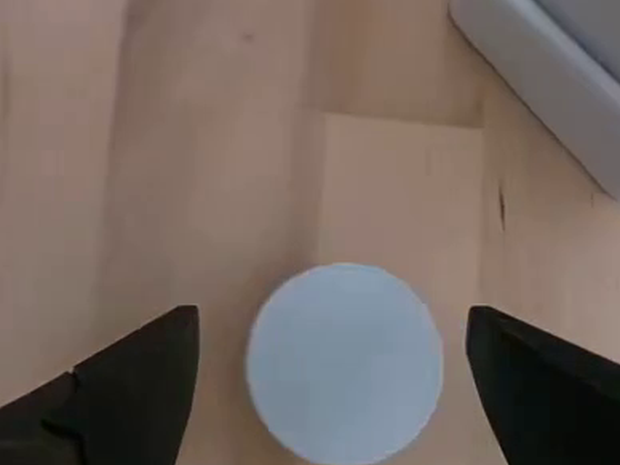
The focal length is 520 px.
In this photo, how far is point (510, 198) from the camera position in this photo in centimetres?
13.5

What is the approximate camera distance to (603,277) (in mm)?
135

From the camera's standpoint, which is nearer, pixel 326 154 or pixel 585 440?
pixel 585 440

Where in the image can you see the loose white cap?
[344,365]

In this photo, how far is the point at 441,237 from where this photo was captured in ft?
0.431

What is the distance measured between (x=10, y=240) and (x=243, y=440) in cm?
7.1

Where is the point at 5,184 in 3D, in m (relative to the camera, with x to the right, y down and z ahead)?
(-0.072, -0.011, 0.119)

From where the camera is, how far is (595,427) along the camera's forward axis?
0.070 metres

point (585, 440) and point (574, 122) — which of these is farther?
point (574, 122)

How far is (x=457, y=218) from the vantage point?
5.22 inches

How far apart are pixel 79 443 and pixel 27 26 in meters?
0.110

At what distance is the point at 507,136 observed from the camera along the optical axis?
13.7cm

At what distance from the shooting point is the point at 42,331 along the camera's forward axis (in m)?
0.116

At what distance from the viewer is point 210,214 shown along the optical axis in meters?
0.125

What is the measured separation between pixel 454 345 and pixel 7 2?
139mm

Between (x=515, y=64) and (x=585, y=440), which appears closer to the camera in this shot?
(x=585, y=440)

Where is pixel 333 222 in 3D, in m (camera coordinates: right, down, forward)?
(0.006, -0.002, 0.128)

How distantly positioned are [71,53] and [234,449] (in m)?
0.103
